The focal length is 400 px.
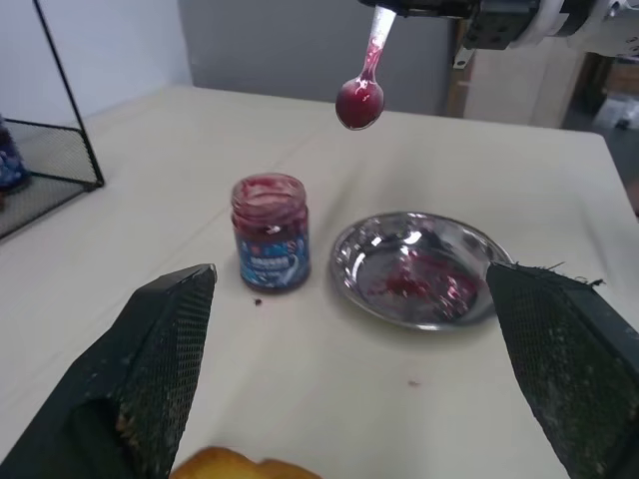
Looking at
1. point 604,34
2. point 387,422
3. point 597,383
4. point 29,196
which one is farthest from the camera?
point 29,196

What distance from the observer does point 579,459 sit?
2.66 inches

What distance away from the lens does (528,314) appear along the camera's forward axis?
8.2cm

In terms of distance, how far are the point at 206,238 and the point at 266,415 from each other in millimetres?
196

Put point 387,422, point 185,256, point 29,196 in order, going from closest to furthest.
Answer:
point 387,422, point 185,256, point 29,196

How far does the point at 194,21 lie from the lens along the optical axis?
2.723 ft

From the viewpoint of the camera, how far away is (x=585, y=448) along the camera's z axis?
2.60 inches

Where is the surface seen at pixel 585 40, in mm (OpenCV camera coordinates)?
(187, -141, 276)

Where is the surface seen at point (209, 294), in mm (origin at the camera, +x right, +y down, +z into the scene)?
(-27, 13, 98)

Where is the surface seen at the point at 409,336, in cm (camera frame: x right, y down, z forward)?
(6.2, 6.6, 27.2)

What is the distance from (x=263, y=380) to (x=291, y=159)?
338mm

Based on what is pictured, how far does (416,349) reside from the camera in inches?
10.35

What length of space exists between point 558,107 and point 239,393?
85.4cm

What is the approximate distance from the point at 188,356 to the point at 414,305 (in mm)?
232

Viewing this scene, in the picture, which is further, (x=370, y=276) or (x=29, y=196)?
(x=29, y=196)

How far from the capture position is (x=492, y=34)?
0.848ft

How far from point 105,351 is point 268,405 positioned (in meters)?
0.187

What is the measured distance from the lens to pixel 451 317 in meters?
0.280

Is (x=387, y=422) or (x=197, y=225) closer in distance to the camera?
(x=387, y=422)

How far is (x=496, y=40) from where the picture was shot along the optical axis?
26.4cm

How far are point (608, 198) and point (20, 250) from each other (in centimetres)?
59.7

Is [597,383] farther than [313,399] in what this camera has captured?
No

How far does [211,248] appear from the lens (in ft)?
1.181
